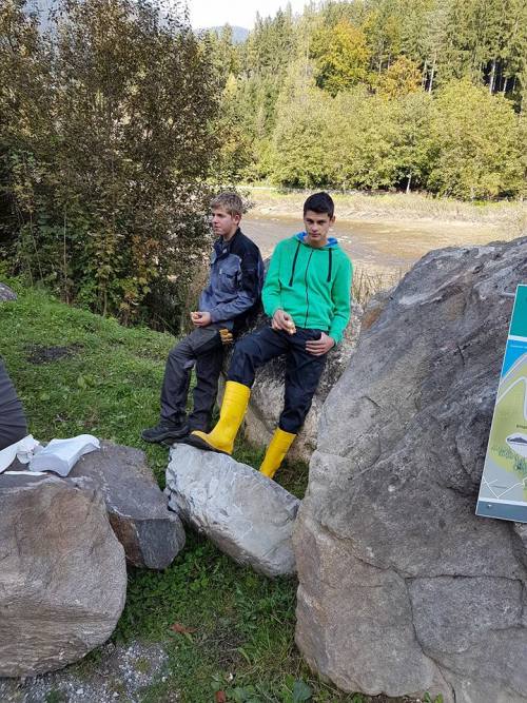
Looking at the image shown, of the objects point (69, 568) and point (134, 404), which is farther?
point (134, 404)

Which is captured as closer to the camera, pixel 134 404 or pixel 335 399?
pixel 335 399

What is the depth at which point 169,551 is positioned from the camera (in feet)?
10.5

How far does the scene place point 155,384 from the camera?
558 cm

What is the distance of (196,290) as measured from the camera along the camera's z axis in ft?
30.6

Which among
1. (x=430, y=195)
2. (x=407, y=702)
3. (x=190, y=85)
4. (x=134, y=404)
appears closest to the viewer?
(x=407, y=702)

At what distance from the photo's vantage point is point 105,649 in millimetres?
2840

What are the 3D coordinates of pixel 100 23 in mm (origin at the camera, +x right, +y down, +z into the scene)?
(-2319, -4667, 8469)

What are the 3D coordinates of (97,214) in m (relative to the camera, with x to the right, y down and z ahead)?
(-2.41, -1.99, 8.62)

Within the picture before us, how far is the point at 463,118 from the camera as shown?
42562 millimetres

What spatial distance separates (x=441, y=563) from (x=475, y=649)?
35cm

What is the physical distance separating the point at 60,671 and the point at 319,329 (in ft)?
7.90

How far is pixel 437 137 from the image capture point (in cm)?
4322

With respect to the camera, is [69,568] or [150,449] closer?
[69,568]

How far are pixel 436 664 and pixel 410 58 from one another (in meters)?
78.6

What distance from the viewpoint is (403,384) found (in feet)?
8.85

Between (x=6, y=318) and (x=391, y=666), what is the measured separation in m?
6.05

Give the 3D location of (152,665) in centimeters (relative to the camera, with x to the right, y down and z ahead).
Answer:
(-52, 147, 278)

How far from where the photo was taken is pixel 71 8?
28.6ft

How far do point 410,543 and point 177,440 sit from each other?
7.50 ft

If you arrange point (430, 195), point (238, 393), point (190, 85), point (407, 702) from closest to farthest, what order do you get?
point (407, 702) → point (238, 393) → point (190, 85) → point (430, 195)

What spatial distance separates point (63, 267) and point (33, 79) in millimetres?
2743

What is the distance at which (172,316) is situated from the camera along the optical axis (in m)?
9.85
